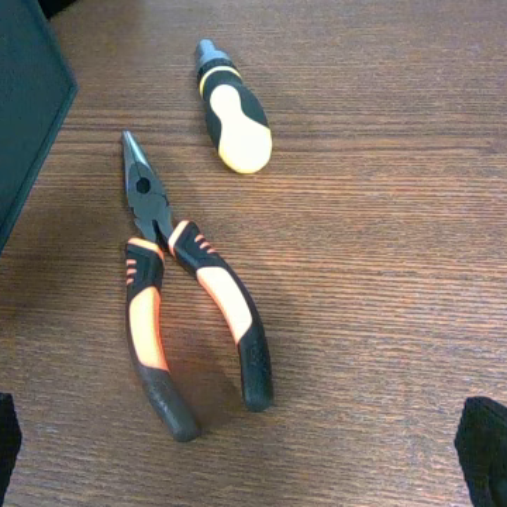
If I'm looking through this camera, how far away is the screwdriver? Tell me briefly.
From the lens, the screwdriver is about 22.1 cm away.
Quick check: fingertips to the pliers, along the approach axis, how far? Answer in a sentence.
Only counting the approach direction, the pliers are forward of the fingertip plane by 11.8 cm.
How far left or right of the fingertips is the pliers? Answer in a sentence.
Taken left-right from the claw, the pliers are located 2.6 cm to the left.
